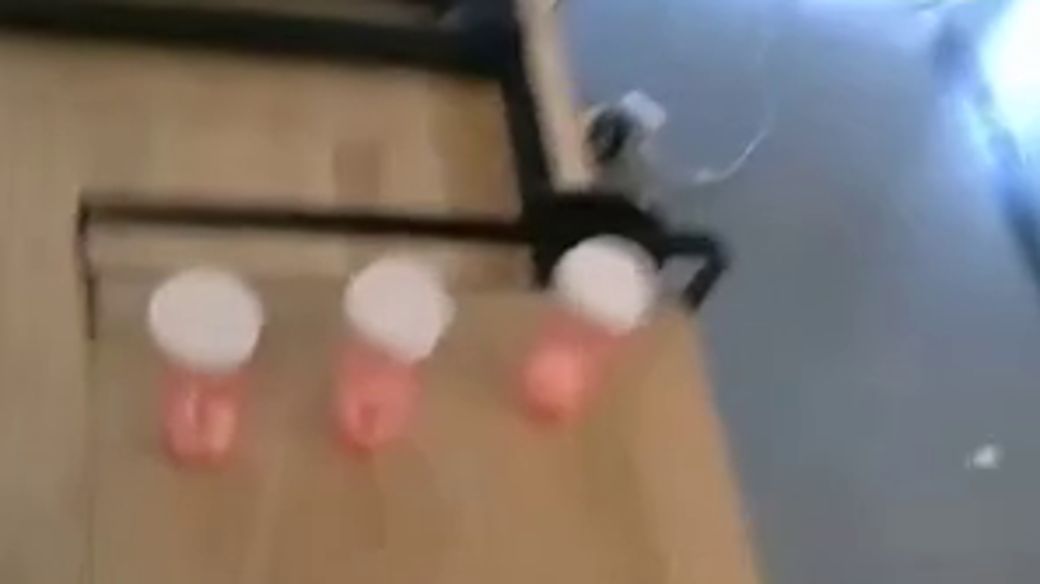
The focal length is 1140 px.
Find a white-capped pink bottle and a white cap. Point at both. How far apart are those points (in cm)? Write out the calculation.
White-capped pink bottle: at (604, 274), depth ≈ 32.0 cm
White cap: at (208, 312), depth ≈ 27.7 cm
Gap across the image ≈ 10.0 cm
Depth gap = 32.0 − 27.7 = 4.3 cm
Distance = √(gap across the image² + depth gap²) = √(10.0² + 4.3²) = 10.9 cm
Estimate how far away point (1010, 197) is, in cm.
214.2
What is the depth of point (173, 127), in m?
0.566
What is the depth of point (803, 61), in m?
2.176
